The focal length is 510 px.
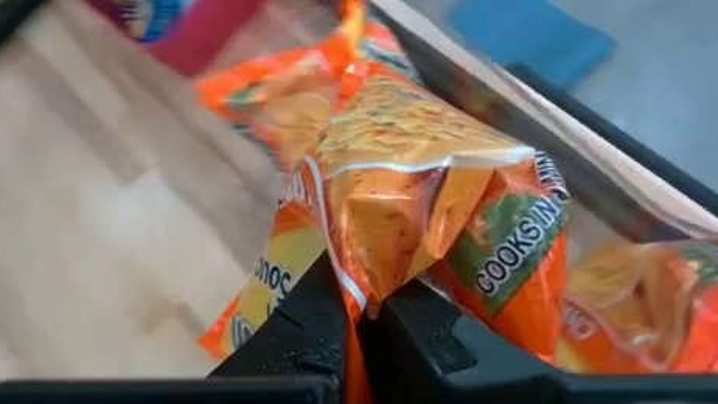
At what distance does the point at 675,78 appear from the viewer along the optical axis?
120.2 cm

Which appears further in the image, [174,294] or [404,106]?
[174,294]

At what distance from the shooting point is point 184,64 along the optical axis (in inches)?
14.55

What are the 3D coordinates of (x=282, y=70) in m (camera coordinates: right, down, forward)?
(-0.041, -0.070, 0.265)

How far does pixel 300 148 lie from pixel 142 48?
8.02 inches

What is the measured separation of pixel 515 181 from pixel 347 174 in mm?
33

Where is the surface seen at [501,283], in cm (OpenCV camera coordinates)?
(2.7, 1.6, 10.2)

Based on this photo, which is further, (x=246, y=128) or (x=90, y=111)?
(x=90, y=111)

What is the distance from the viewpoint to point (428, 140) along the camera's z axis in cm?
10.0

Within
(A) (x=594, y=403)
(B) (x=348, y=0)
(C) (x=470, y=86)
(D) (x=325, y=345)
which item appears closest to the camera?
(A) (x=594, y=403)

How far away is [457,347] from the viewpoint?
67 millimetres

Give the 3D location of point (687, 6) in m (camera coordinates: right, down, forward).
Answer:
(0.766, -0.457, 1.238)

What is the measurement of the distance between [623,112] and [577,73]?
13.6cm

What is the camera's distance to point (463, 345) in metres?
0.07

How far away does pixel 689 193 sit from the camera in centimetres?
31.9

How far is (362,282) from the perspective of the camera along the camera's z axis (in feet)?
0.28

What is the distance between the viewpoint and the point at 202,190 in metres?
0.36

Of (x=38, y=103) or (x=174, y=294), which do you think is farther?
(x=38, y=103)

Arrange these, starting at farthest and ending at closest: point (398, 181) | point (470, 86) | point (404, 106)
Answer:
point (470, 86), point (404, 106), point (398, 181)

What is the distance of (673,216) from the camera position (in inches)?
12.31

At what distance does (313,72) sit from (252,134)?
0.179 ft

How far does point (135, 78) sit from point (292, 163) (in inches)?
7.43

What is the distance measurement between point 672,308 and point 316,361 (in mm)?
182
